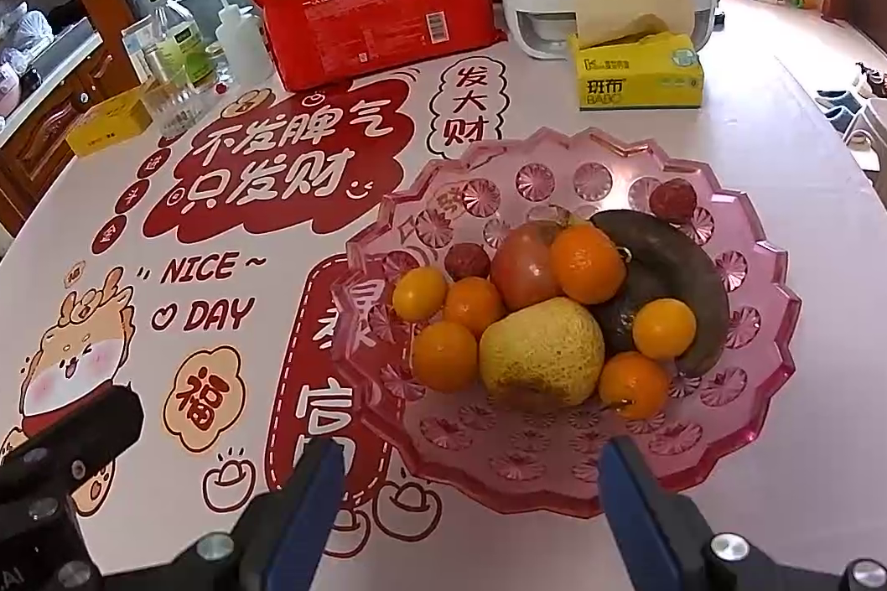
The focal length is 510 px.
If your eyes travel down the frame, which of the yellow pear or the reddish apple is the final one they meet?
the yellow pear
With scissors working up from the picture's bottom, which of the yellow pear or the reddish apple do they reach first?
the yellow pear
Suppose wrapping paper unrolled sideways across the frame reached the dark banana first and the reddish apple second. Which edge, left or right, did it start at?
right
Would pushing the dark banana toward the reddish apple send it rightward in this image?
no
